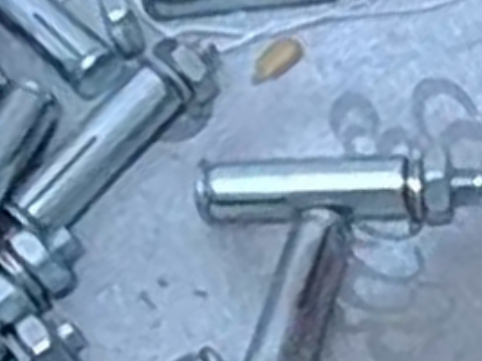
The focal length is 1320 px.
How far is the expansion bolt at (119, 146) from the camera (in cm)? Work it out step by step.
Opposite edges: (17, 224), (210, 48)
True span ~ 5.3 cm
Span in pixels = sqrt((210 - 17)**2 + (224 - 48)**2) = 261 px
Depth = focal length * true span / span in pixels = 1320 * 5.3 / 261 = 26.8 cm
